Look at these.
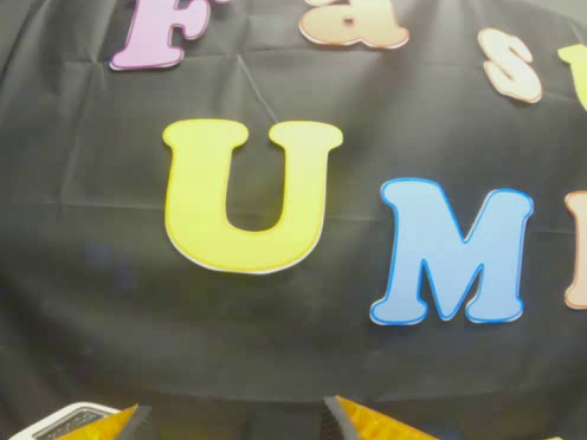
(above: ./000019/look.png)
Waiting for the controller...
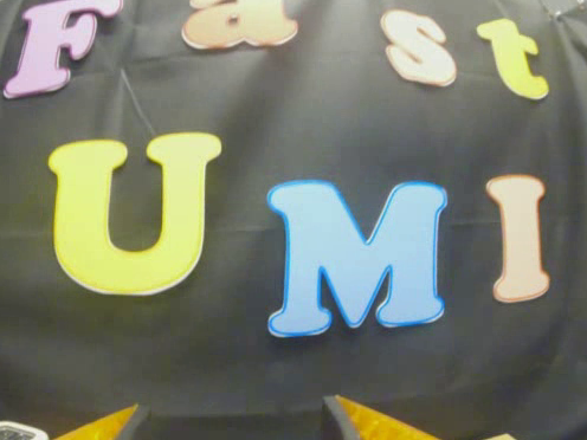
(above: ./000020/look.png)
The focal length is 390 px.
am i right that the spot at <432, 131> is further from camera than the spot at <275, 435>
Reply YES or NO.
YES.

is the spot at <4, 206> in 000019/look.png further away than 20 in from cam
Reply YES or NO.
YES.

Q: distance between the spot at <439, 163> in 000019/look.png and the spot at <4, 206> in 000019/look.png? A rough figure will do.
About 37 in.

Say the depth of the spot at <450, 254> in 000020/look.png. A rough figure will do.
About 30 in.

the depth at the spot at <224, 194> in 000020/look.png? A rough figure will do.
About 28 in.

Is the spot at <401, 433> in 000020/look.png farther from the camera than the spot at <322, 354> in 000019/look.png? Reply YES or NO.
NO.

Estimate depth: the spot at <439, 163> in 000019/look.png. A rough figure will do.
About 29 in.

